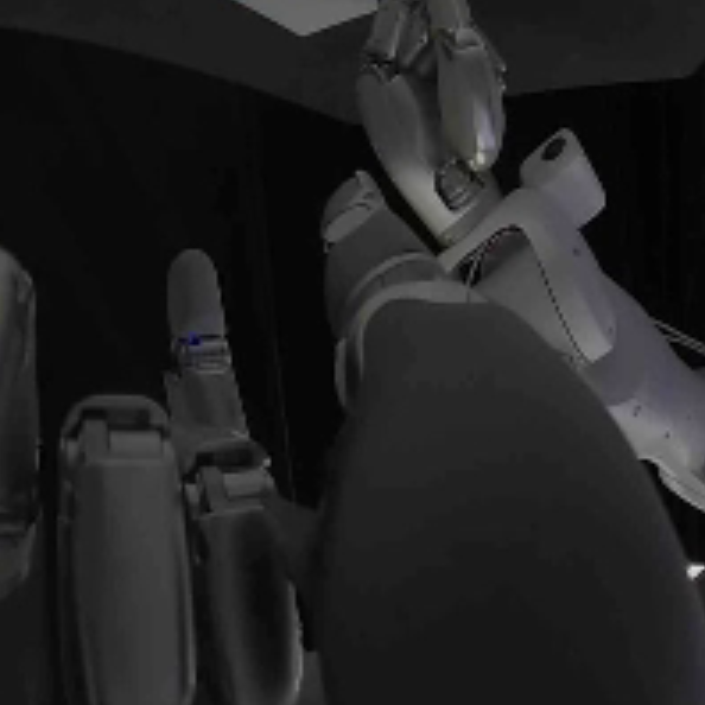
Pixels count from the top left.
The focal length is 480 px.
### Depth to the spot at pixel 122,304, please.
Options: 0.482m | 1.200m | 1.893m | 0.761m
0.761m

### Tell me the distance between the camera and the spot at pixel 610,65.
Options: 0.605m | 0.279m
0.605m

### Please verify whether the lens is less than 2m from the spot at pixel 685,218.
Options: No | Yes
Yes

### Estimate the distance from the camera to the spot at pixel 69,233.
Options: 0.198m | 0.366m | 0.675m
0.675m

